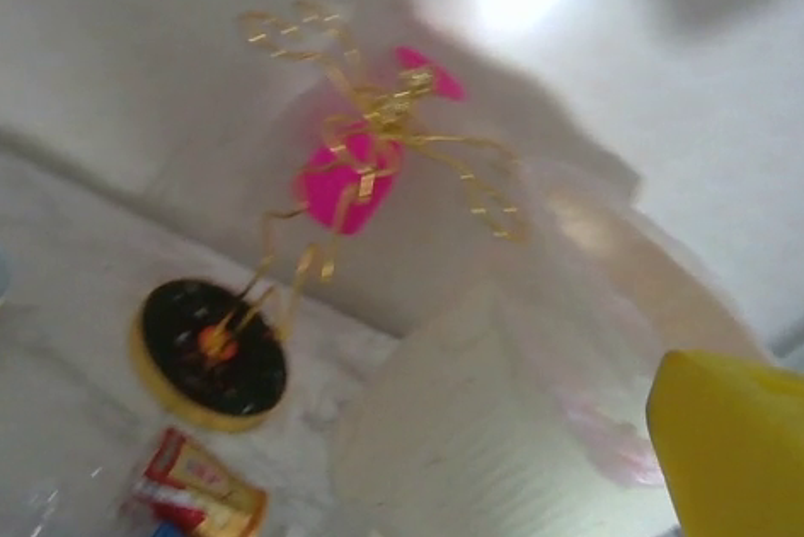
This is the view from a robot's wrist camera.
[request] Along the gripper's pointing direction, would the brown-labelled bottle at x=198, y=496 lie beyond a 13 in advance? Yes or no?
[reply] No
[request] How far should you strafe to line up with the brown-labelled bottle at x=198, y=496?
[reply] 78 mm left
